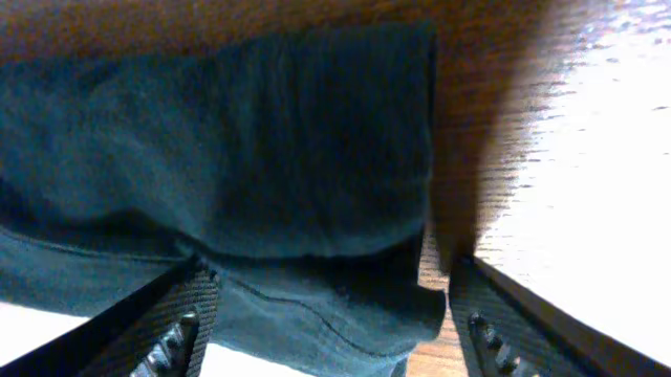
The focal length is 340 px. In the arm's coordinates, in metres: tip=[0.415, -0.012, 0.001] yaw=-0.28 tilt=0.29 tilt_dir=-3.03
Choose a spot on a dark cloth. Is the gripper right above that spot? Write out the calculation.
Dark cloth: pixel (245, 152)
Where the gripper would land: (332, 309)
Gap right in the image ~ -0.025 m
Gap up in the image ~ 0.043 m
Image right, in the arm's axes = (cos(yaw), sin(yaw)) = (cos(-0.28), sin(-0.28)) = (0.961, -0.276)
Image up, in the arm's axes = (-sin(yaw), cos(yaw)) = (0.276, 0.961)
Move = gap right * image right + gap up * image up = -0.025 * (0.961, -0.276) + 0.043 * (0.276, 0.961) = (-0.012, 0.048) m
Goal = tip + move = (0.415, -0.012) + (-0.012, 0.048) = (0.403, 0.036) m
Distance to move = sqrt((-0.012)**2 + 0.048**2) = 0.049 m
Lined up (within 0.02 m)? 0.049 >= 0.02, so no
